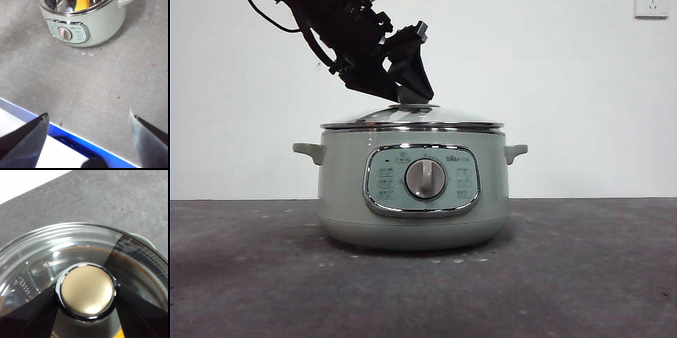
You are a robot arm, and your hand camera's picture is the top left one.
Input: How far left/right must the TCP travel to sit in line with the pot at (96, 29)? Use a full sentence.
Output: The lateral move that lines the hand up with the pot at (96, 29) is 1cm to the right.
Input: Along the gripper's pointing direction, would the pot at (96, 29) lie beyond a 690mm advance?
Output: no
